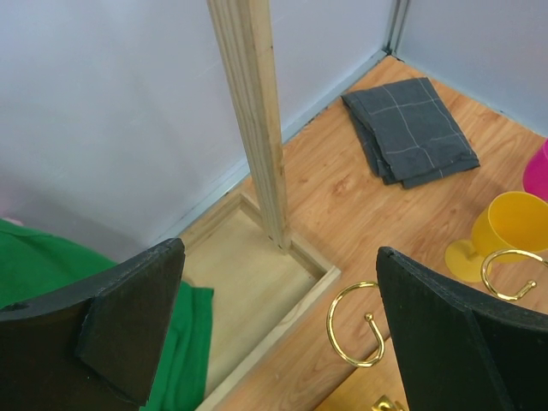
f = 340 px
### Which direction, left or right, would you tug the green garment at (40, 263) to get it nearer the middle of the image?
right

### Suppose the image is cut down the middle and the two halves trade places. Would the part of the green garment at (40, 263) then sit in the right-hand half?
yes

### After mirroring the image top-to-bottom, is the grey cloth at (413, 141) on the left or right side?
right

